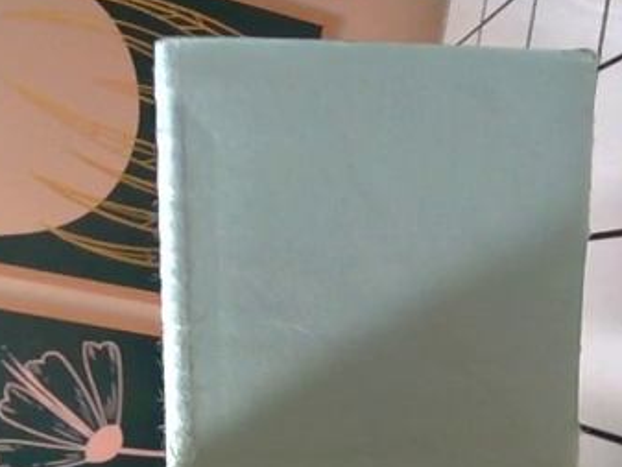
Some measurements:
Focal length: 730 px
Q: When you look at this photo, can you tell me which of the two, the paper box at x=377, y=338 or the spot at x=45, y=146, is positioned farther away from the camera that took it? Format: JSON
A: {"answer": "spot at x=45, y=146"}
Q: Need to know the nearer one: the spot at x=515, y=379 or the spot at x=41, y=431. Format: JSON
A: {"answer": "spot at x=515, y=379"}
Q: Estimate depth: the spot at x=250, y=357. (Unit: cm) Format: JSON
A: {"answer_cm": 6.8}
